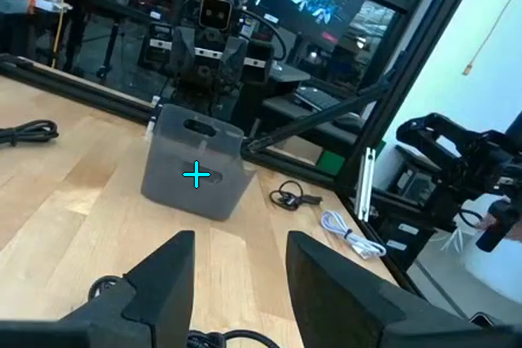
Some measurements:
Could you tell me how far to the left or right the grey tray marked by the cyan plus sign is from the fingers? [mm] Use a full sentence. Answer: The lateral move that lines the hand up with the grey tray marked by the cyan plus sign is 22 millimeters to the left.
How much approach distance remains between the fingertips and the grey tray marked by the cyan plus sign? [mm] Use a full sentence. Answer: The grey tray marked by the cyan plus sign lies ahead of the gripper tips, along the gripper axis, by 342 millimeters.
